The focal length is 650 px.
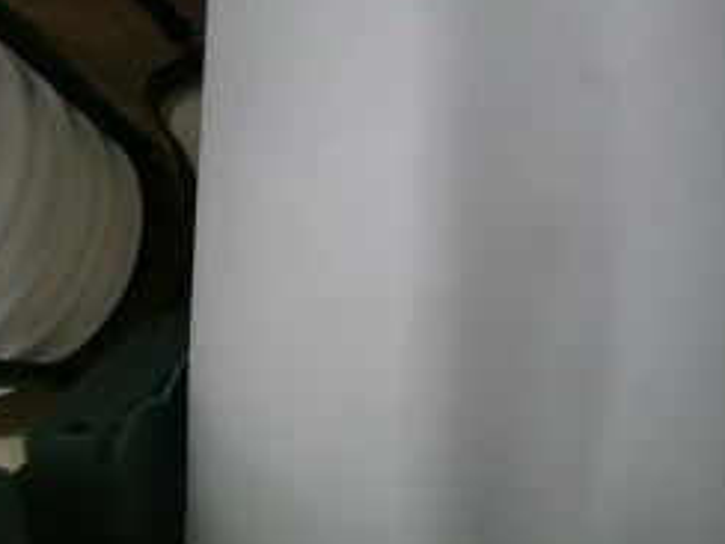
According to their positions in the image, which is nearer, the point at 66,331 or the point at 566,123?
the point at 566,123

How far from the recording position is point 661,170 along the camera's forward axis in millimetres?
52

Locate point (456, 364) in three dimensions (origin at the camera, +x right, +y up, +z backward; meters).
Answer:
(0.007, -0.007, -0.050)

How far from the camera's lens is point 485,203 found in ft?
0.168

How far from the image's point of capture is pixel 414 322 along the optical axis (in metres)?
0.051

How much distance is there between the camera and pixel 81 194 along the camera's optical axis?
0.502ft

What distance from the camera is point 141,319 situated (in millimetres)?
168

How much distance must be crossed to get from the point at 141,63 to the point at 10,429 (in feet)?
0.347

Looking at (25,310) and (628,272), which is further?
(25,310)

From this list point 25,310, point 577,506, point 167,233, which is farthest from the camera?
point 167,233

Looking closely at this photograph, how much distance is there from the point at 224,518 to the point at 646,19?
57 mm

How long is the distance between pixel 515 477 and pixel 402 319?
0.015m

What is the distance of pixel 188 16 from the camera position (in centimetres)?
19.3

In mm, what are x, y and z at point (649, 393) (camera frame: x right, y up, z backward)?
(23, -10, -51)

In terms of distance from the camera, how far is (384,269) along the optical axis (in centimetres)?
5.2

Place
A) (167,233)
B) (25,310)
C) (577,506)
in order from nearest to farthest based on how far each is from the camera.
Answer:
(577,506) < (25,310) < (167,233)

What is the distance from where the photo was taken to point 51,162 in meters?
0.145

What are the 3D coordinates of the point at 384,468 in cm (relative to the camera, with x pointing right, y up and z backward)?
(0.2, -1.6, -5.1)

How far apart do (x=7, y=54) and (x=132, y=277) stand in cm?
5.8

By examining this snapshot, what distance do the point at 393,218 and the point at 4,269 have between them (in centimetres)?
11.4

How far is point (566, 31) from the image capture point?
0.052 meters

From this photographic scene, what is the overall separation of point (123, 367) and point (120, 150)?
0.115 meters
